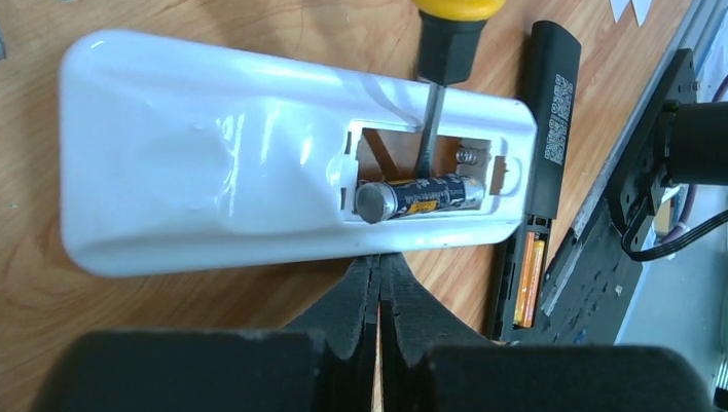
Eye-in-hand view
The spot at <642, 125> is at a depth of 13in.
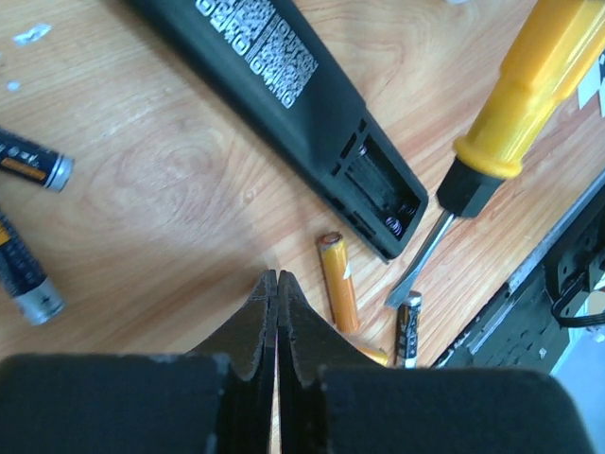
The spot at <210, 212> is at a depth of 5in.
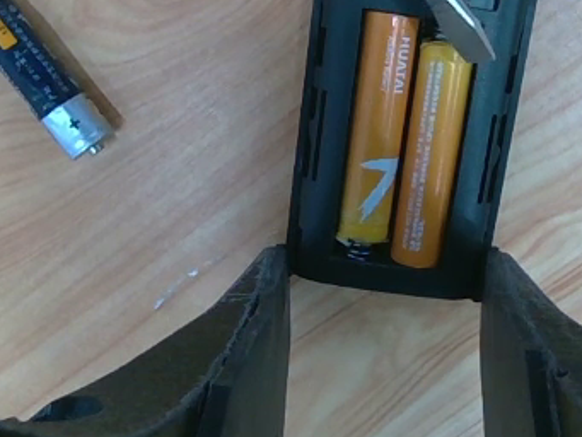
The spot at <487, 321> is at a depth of 5in.
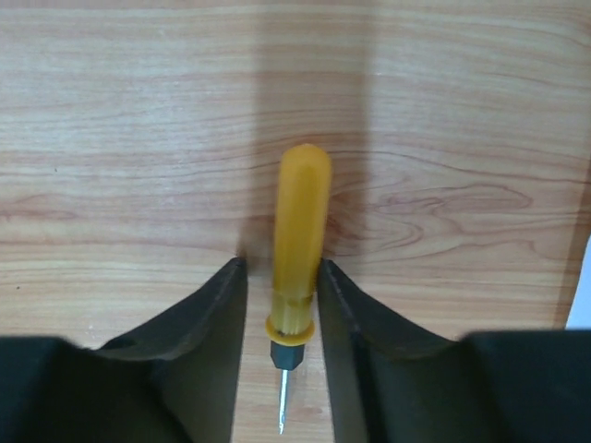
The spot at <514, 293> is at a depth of 6in.
